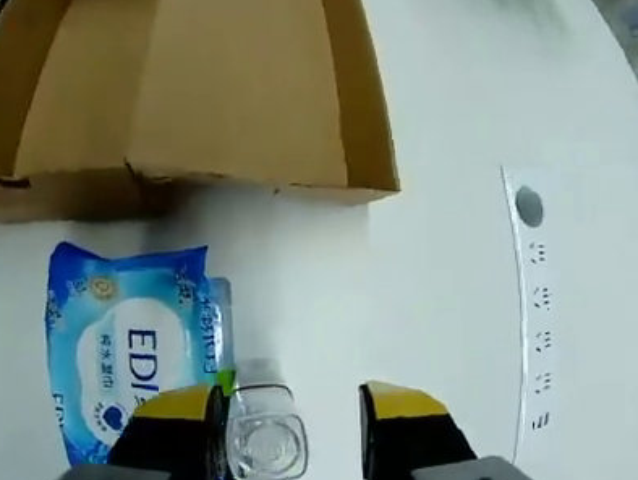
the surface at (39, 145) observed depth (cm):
20.9
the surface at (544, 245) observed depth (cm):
28.6
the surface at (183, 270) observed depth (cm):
18.4
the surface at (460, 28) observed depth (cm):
32.8
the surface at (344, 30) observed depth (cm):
25.6
